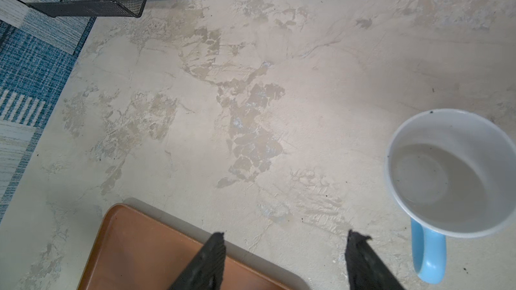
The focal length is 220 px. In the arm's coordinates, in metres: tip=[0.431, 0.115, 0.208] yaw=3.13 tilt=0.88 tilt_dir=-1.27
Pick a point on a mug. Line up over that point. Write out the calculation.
Mug: pixel (431, 163)
Where the gripper would land: (337, 224)
Error right in the picture: about 0.107 m
Error up in the picture: about 0.058 m
Picture right, in the arm's axes = (cos(yaw), sin(yaw)) = (cos(3.13), sin(3.13)) = (-1.000, 0.012)
Picture up, in the arm's axes = (-sin(yaw), cos(yaw)) = (-0.012, -1.000)
Move = error right * picture right + error up * picture up = 0.107 * (-1.000, 0.012) + 0.058 * (-0.012, -1.000) = (-0.108, -0.057) m
New position = tip + move = (0.431, 0.115) + (-0.108, -0.057) = (0.323, 0.058) m
Length of the move = sqrt((-0.108)^2 + (-0.057)^2) = 0.122 m
Lined up before the move (within 0.02 m)? 0.122 >= 0.02, so no
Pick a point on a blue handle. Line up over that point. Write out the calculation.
Blue handle: pixel (427, 241)
Where the gripper would land: (337, 224)
Error right in the picture: about 0.074 m
Error up in the picture: about -0.005 m
Picture right, in the arm's axes = (cos(yaw), sin(yaw)) = (cos(3.13), sin(3.13)) = (-1.000, 0.012)
Picture up, in the arm's axes = (-sin(yaw), cos(yaw)) = (-0.012, -1.000)
Move = error right * picture right + error up * picture up = 0.074 * (-1.000, 0.012) + (-0.005) * (-0.012, -1.000) = (-0.074, 0.006) m
New position = tip + move = (0.431, 0.115) + (-0.074, 0.006) = (0.357, 0.121) m
Length of the move = sqrt((-0.074)^2 + 0.006^2) = 0.074 m
Lined up before the move (within 0.02 m)? 0.074 >= 0.02, so no
